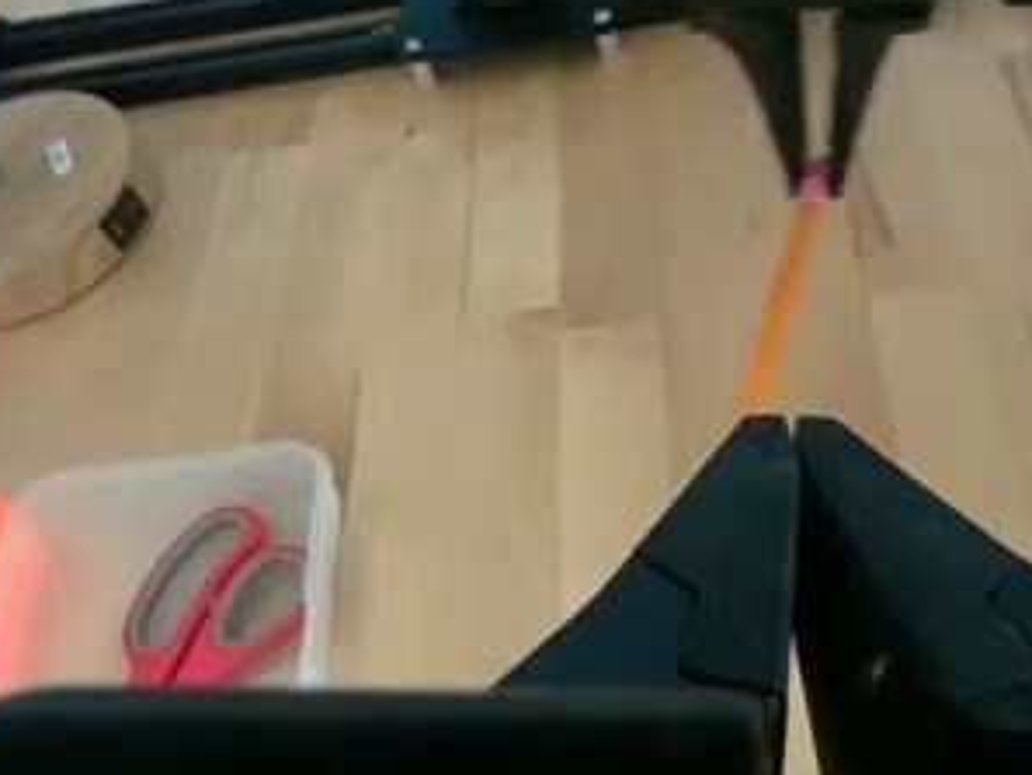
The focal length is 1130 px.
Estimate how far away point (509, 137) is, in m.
0.606
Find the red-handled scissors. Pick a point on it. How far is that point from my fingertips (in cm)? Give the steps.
Where the fingertips would meet: at (791, 478), depth: about 11.0 cm
Red-handled scissors: at (196, 634), depth: about 44.1 cm
Ahead = object depth - fingertip depth = 44.1 - 11.0 = 33.1 cm
Right of the fingertips: about -20.3 cm
Down from the fingertips: about 12.0 cm
Straight-line distance = sqrt(ahead^2 + right^2 + down^2) = sqrt(33.1^2 + (-20.3)^2 + 12.0^2) = 40.6 cm
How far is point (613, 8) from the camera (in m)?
0.628
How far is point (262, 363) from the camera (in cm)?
53.3
